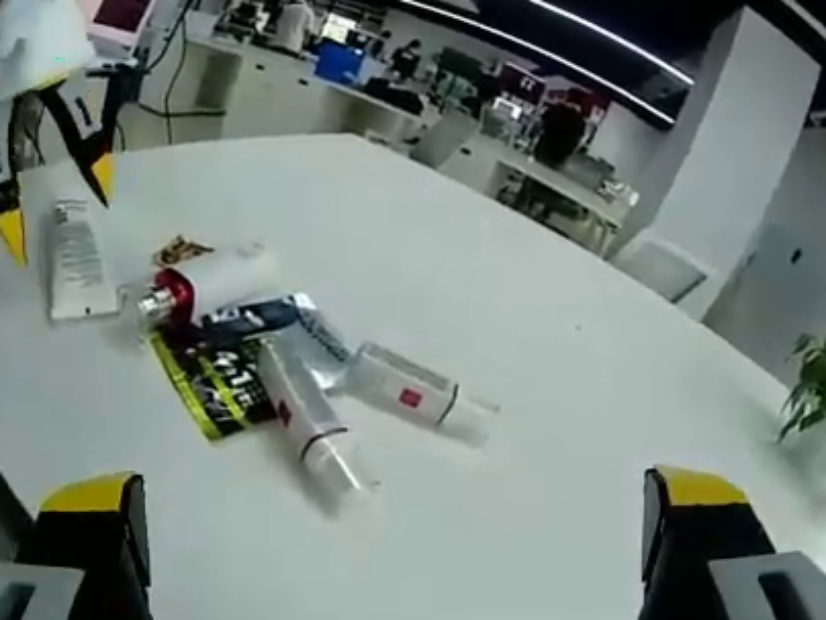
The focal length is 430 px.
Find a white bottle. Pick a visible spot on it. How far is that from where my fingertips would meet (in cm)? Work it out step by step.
Where the fingertips would meet: pixel (429, 463), depth ~ 12.8 cm
White bottle: pixel (385, 379), depth ~ 32.3 cm
Forward = object depth - fingertip depth = 32.3 - 12.8 = 19.5 cm
Right of the fingertips ~ -1.7 cm
Down from the fingertips ~ 1.5 cm
Total distance = sqrt(forward**2 + right**2 + down**2) = sqrt(19.5**2 + (-1.7)**2 + 1.5**2) = 19.6 cm
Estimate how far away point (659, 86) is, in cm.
430.9
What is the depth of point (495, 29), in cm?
478.7
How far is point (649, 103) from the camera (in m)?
4.472
